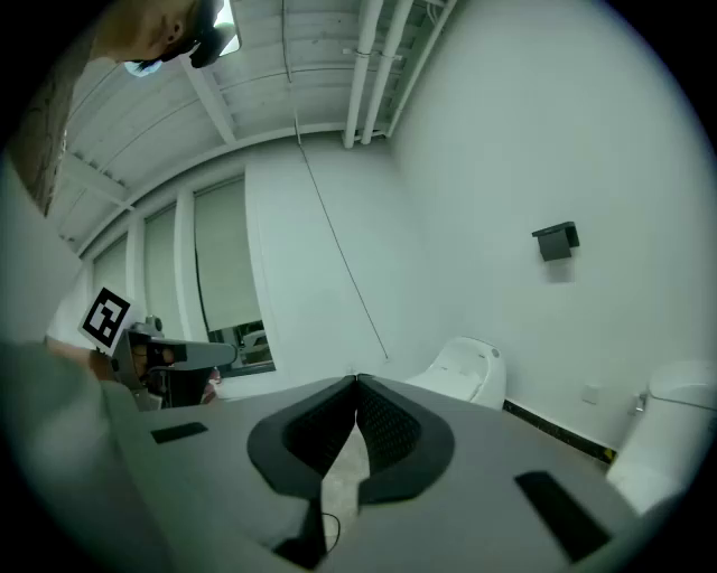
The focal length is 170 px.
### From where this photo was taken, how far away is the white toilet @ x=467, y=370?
31.2 in

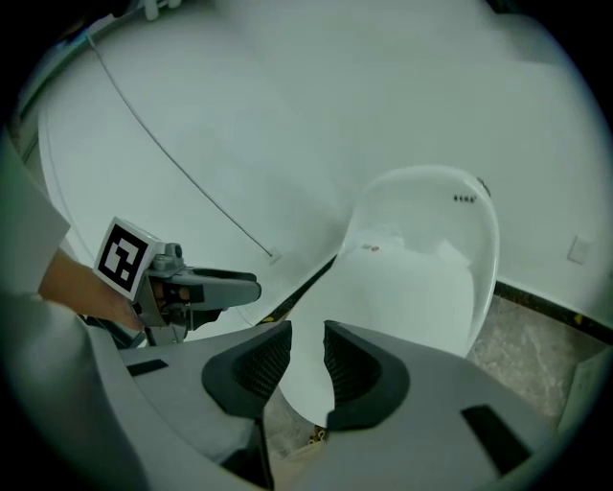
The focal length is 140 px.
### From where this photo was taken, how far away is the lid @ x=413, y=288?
9.8 in

